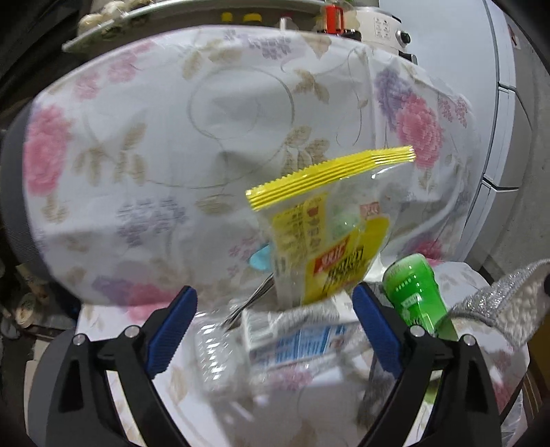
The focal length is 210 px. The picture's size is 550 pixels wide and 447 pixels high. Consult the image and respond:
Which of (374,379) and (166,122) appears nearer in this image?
(166,122)

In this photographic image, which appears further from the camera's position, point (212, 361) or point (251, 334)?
point (212, 361)

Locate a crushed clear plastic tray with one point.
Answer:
[220,358]

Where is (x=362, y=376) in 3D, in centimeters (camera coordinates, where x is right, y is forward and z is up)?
(9.6, 17.8, -15.9)

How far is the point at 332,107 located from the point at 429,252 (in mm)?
361

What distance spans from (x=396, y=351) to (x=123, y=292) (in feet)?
0.981

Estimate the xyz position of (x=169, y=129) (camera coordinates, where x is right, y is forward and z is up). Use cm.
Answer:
(-9.1, 15.1, 8.8)

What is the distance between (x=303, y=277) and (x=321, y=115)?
0.514ft

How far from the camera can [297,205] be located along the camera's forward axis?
4.10 inches

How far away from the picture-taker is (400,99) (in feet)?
0.678

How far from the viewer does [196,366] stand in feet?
0.640

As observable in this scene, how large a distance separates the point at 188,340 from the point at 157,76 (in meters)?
0.295

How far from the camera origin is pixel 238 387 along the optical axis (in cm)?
17.5

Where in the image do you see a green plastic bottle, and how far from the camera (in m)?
(416, 292), 0.188 m

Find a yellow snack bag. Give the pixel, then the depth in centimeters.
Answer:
[330, 241], 13.2 centimeters

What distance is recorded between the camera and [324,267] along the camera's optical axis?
148mm

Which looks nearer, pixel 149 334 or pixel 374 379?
pixel 149 334

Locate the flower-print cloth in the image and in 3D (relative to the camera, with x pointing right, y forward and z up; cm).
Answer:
(165, 144), at (-9.4, 15.4, 7.5)

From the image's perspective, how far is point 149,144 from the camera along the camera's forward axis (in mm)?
151

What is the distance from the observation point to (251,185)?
189 millimetres

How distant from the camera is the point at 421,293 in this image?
7.24 inches

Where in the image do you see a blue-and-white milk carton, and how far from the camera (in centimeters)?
(296, 340), 17.6 centimeters
